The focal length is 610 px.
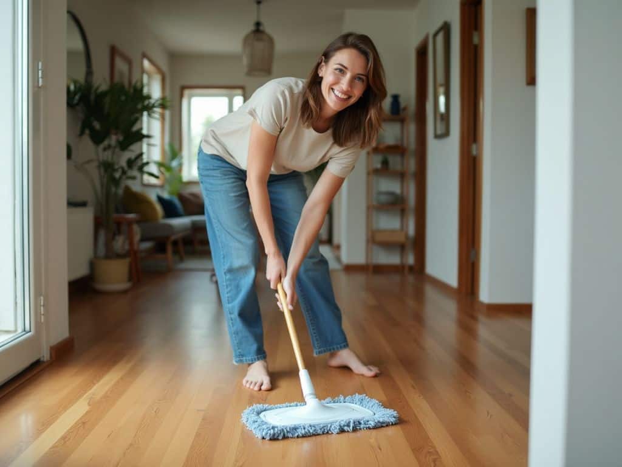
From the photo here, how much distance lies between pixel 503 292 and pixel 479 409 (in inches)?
65.8

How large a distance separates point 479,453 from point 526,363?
88cm

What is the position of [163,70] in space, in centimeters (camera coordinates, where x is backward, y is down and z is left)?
(-725, -193, 175)

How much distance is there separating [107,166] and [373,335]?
2.30m

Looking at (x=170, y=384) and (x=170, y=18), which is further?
(x=170, y=18)

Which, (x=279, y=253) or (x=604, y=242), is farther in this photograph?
(x=279, y=253)

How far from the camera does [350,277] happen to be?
473cm

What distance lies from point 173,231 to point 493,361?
3.54 m

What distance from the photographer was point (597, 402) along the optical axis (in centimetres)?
90

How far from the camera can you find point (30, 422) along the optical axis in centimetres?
150

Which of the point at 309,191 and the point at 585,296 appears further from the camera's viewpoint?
the point at 309,191

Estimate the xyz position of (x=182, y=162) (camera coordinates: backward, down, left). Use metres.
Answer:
(-7.66, -0.89, 1.61)

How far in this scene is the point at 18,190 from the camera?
1.91 metres

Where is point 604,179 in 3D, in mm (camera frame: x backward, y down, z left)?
(-885, -79, -425)

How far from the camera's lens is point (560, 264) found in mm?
907

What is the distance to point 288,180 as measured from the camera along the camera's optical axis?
198cm

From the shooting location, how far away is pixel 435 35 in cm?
439

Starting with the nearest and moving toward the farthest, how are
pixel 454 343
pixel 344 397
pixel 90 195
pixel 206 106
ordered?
pixel 344 397 → pixel 454 343 → pixel 90 195 → pixel 206 106

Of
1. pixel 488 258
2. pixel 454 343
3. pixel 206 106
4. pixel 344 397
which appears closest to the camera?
pixel 344 397

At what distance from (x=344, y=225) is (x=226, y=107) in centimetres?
322

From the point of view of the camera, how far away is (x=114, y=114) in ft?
12.9

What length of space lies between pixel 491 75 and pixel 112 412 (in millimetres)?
2500

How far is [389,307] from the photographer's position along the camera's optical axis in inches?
130
